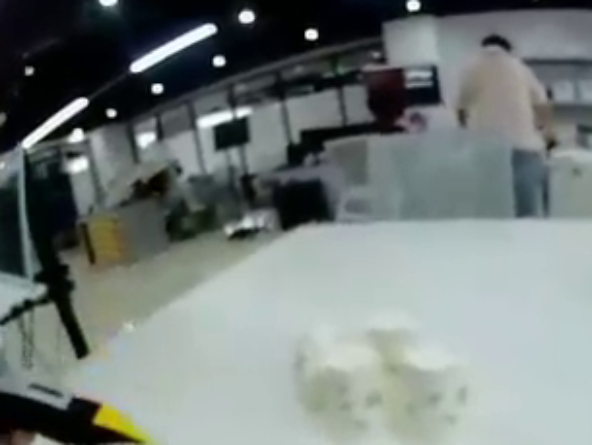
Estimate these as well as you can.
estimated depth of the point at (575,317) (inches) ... 19
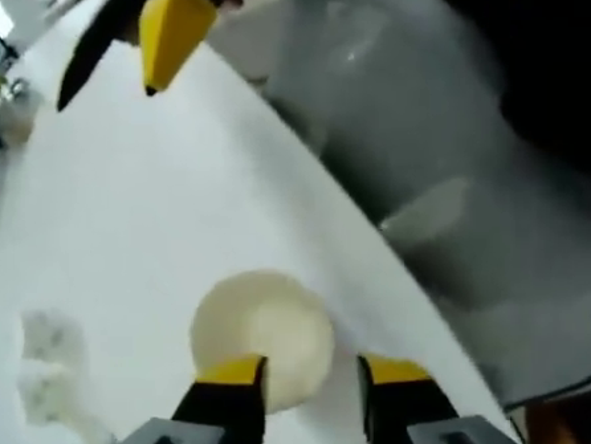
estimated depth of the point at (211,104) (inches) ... 12
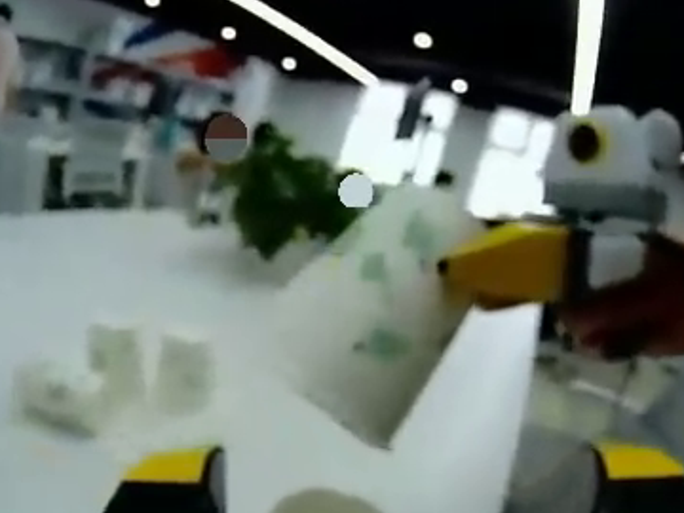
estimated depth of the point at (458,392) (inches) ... 23
